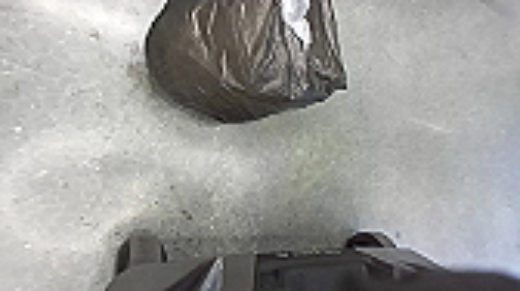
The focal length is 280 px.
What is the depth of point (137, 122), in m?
0.577
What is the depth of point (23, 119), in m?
0.494
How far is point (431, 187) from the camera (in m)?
1.054
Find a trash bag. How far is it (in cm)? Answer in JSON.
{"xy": [242, 66], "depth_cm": 43.4}
